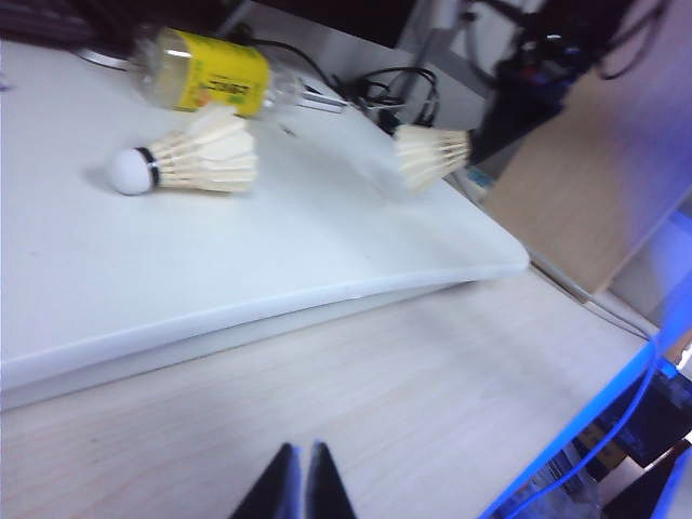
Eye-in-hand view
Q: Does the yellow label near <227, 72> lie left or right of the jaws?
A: left
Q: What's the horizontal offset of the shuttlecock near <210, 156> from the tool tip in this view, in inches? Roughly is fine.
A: left by 3 in
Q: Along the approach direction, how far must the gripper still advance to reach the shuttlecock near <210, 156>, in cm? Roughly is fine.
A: 24 cm
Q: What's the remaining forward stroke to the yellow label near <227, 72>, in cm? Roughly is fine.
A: 39 cm
